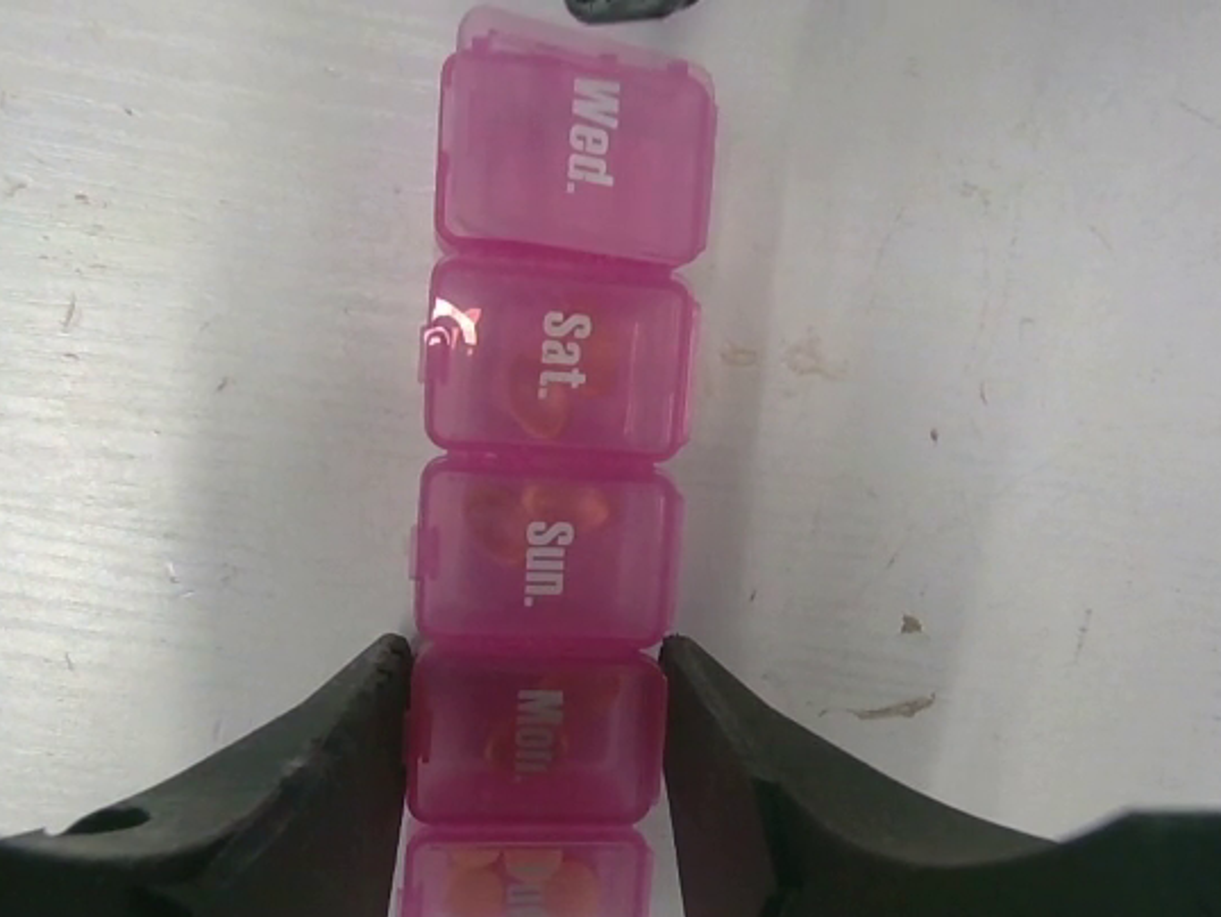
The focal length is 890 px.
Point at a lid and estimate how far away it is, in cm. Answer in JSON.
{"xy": [520, 738], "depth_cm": 13.4}
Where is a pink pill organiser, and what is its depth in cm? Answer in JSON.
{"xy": [509, 909], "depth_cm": 13.7}
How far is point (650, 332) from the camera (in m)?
0.128
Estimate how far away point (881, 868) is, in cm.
5.3
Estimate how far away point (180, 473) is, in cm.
14.3
